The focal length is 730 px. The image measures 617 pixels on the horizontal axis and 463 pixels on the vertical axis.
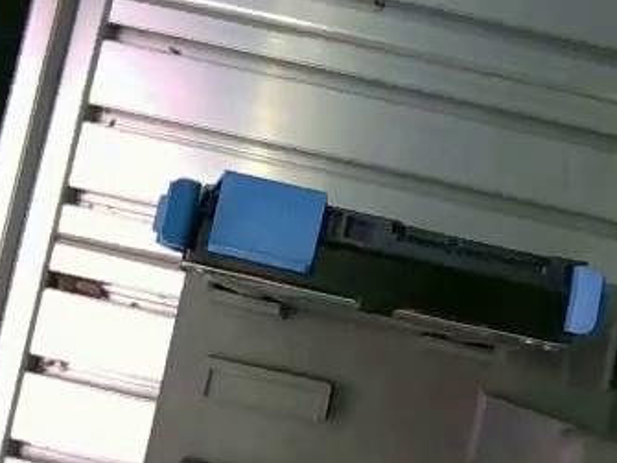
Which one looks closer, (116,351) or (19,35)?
(116,351)

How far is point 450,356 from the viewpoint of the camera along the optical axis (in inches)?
12.74

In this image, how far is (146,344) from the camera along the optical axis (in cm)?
33.6

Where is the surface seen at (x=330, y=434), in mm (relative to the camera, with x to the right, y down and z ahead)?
(10, 91, 320)

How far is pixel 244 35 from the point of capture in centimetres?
35.4

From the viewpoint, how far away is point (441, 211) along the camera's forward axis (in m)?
0.342

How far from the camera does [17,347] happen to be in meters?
0.336

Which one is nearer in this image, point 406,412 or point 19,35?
point 406,412

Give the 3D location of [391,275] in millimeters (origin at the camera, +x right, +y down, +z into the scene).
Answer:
(21, 11, 183)

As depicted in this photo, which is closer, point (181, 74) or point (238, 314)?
point (238, 314)

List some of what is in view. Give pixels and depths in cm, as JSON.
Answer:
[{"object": "fixture", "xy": [345, 458], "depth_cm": 31.9}]

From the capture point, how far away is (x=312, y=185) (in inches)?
13.54

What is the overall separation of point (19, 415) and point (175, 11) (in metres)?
0.202

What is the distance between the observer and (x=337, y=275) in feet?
0.601

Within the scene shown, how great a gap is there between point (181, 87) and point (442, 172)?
129mm

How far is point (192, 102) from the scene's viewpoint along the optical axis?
35.0 centimetres

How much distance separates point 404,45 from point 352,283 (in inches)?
7.87
